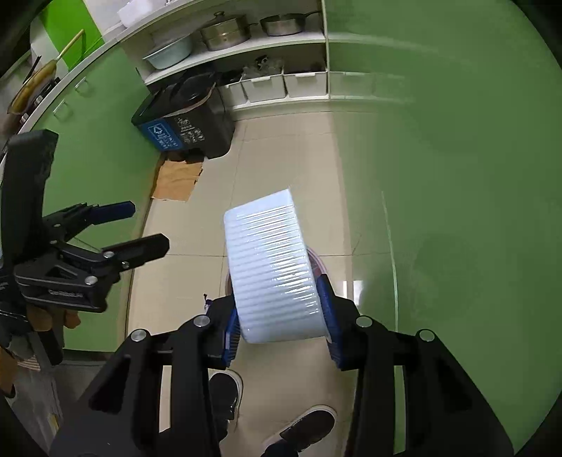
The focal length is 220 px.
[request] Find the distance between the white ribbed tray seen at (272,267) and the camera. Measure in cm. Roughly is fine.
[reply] It's 9 centimeters away.
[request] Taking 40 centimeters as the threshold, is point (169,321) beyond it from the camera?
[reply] yes
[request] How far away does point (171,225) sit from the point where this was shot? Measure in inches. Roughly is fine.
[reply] About 35 inches.
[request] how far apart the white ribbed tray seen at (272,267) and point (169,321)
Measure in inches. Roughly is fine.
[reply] Just about 33 inches.
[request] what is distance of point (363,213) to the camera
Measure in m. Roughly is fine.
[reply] Maybe 0.48 meters.
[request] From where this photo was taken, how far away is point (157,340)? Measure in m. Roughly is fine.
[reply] It's about 0.07 meters away.
